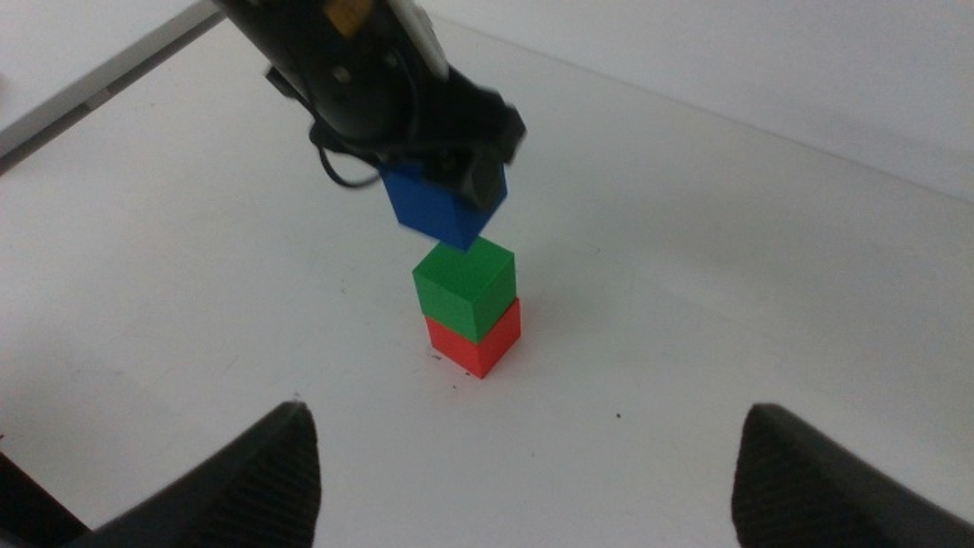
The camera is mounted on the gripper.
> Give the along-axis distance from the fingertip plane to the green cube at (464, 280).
12.8 in in the pointing direction.
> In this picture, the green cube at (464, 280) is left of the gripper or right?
From what I can see, left.
